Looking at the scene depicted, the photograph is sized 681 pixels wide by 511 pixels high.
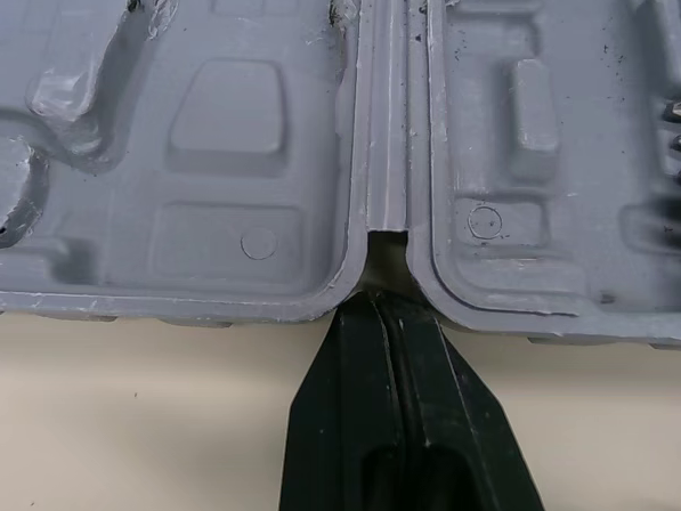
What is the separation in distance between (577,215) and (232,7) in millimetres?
104

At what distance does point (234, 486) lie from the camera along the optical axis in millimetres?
90

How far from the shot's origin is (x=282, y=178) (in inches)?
4.15

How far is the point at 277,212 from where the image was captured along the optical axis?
0.10m

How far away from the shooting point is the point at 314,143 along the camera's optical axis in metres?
0.11

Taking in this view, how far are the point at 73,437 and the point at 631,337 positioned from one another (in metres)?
0.11

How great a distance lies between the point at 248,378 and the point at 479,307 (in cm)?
5.0

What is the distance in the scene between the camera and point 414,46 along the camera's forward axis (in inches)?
3.77

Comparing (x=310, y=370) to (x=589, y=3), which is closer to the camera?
(x=310, y=370)

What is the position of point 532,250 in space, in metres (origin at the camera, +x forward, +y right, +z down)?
(0.096, 0.041, -0.001)

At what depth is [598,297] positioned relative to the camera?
91 mm

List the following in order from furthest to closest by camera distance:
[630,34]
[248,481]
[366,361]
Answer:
[630,34]
[248,481]
[366,361]

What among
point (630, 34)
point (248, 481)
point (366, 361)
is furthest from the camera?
point (630, 34)

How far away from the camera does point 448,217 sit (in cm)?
8.4

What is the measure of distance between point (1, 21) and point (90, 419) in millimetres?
109

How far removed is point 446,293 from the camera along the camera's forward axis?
0.08m

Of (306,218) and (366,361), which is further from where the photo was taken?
(306,218)

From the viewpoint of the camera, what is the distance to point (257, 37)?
0.12m

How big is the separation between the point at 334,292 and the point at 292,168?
39 millimetres

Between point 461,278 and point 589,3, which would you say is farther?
point 589,3

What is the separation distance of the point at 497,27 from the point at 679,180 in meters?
0.06

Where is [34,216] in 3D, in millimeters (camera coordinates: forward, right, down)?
(102, -71, -9)

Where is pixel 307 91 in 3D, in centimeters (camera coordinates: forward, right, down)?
(11.2, -0.8, -4.1)
